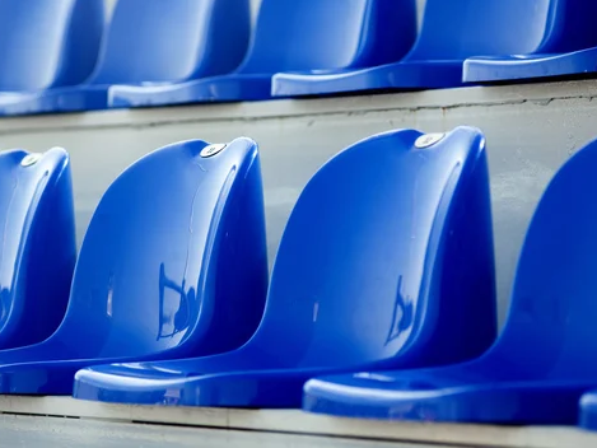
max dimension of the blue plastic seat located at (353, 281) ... 55 cm.
